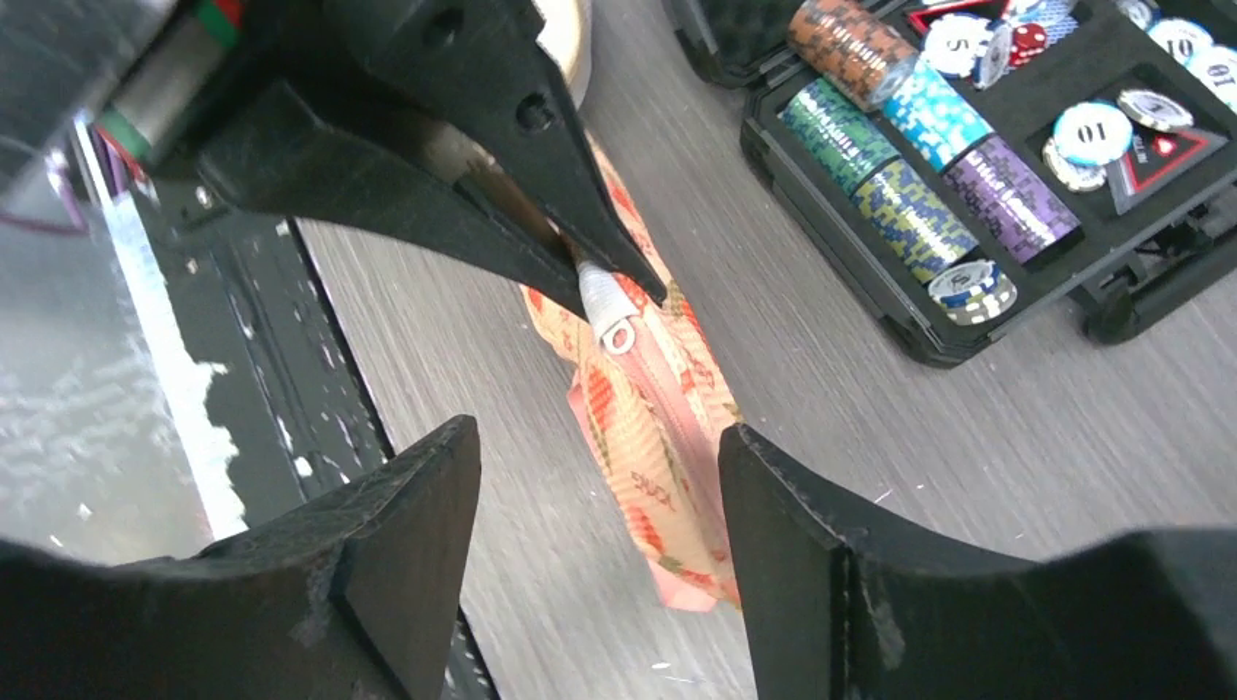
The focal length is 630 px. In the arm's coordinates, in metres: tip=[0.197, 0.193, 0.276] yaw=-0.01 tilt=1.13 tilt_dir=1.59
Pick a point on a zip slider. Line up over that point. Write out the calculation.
Zip slider: at (607, 305)
Going straight down, the gripper lands at: (613, 461)
Error right in the picture ≈ 0.002 m
Error up in the picture ≈ 0.033 m
Picture right, in the arm's axes = (cos(yaw), sin(yaw)) = (cos(-0.01), sin(-0.01)) = (1.000, -0.010)
Picture up, in the arm's axes = (-sin(yaw), cos(yaw)) = (0.010, 1.000)
Move = error right · picture right + error up · picture up = 0.002 · (1.000, -0.010) + 0.033 · (0.010, 1.000) = (0.002, 0.033) m
Goal = tip + move = (0.197, 0.193) + (0.002, 0.033) = (0.199, 0.226) m
Distance to move = √(0.002² + 0.033²) = 0.033 m
Lined up before moving (within 0.02 m)? 0.033 ≥ 0.02, so no
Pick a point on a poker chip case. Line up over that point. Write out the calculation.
Poker chip case: at (1144, 255)
Going straight down, the gripper lands at: (613, 461)
Error right in the picture ≈ 0.301 m
Error up in the picture ≈ 0.128 m
Picture right, in the arm's axes = (cos(yaw), sin(yaw)) = (cos(-0.01), sin(-0.01)) = (1.000, -0.010)
Picture up, in the arm's axes = (-sin(yaw), cos(yaw)) = (0.010, 1.000)
Move = error right · picture right + error up · picture up = 0.301 · (1.000, -0.010) + 0.128 · (0.010, 1.000) = (0.302, 0.125) m
Goal = tip + move = (0.197, 0.193) + (0.302, 0.125) = (0.499, 0.318) m
Distance to move = √(0.302² + 0.125²) = 0.327 m
Lined up before moving (within 0.02 m)? 0.327 ≥ 0.02, so no
